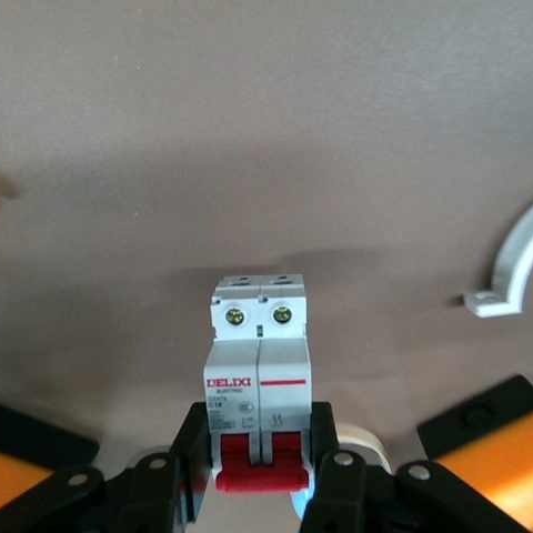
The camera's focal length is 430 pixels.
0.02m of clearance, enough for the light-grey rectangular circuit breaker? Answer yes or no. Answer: No
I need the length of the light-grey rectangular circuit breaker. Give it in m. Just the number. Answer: 0.086
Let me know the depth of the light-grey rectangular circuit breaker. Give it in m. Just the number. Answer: 0.146
